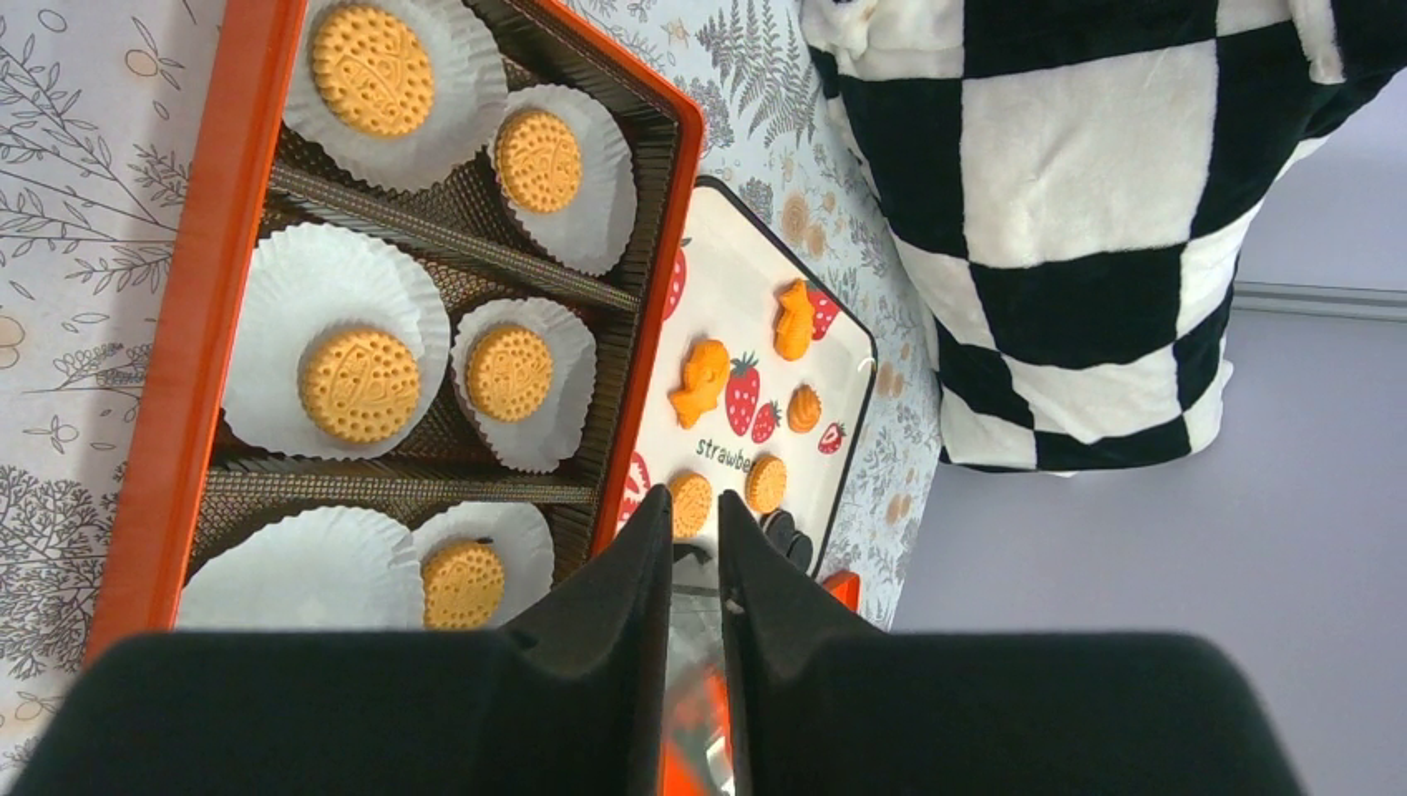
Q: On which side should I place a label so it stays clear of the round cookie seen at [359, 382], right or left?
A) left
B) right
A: B) right
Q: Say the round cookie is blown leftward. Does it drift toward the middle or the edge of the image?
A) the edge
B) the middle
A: A) the edge
